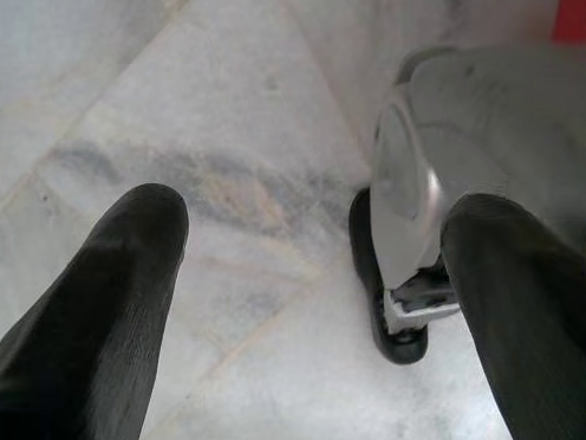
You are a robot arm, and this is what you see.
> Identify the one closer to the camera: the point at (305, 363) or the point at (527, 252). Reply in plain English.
Should be the point at (527, 252).
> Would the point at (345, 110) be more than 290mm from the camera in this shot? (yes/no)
Yes.
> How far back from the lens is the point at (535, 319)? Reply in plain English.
Approximately 69mm.
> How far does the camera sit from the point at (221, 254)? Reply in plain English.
564mm.
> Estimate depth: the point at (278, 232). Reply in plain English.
It's 557mm away.
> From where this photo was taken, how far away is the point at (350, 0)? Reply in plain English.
517mm from the camera.
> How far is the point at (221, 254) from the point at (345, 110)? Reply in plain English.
About 219mm.
